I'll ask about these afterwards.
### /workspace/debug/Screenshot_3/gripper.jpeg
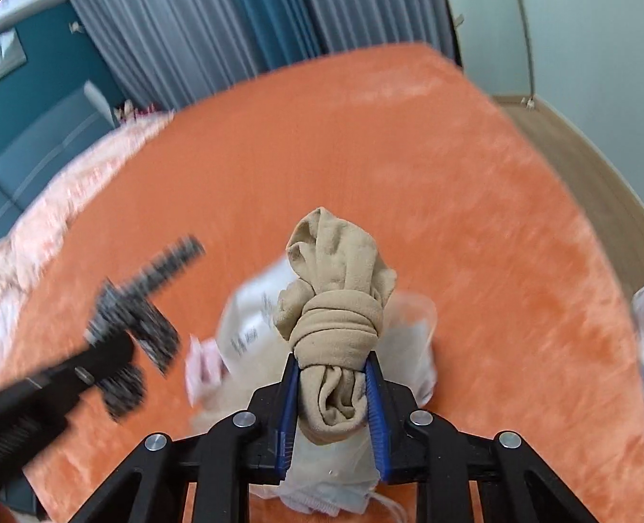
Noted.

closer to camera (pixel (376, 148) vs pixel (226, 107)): pixel (376, 148)
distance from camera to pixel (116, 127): 155.4 centimeters
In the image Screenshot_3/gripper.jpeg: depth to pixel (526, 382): 16.0 centimeters
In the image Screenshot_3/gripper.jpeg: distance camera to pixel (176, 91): 176.3 centimeters
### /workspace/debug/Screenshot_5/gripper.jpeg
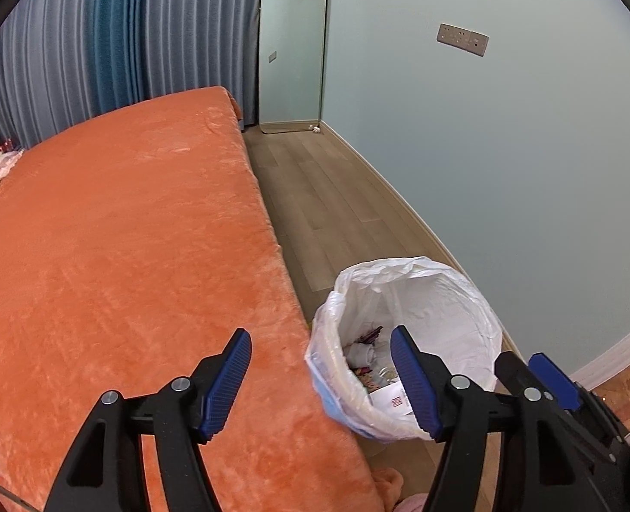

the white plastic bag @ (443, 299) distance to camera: 38.7 centimeters
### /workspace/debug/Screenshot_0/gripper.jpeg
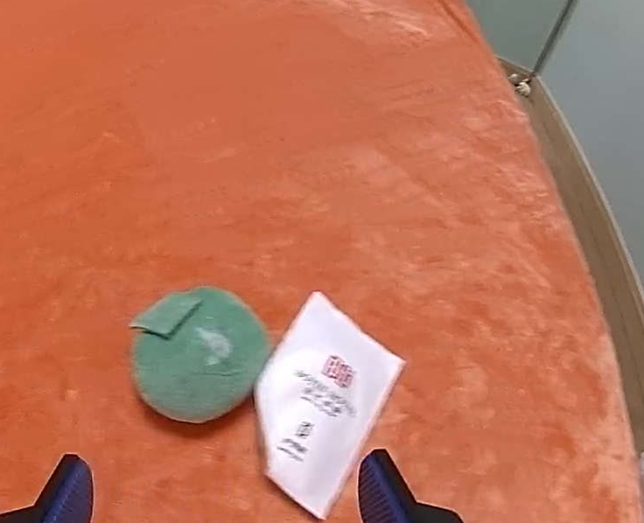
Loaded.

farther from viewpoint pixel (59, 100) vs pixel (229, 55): pixel (229, 55)
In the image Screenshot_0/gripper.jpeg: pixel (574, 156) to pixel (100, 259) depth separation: 139.3 centimeters
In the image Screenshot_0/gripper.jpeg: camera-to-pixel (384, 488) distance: 10.3 centimeters
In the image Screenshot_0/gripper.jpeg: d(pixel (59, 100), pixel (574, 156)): 171.7 centimeters
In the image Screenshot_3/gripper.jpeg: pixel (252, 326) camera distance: 21.7 centimeters
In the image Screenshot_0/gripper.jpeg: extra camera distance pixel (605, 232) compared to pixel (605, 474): 114.3 centimeters
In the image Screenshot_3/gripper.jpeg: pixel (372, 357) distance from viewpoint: 10.7 centimeters
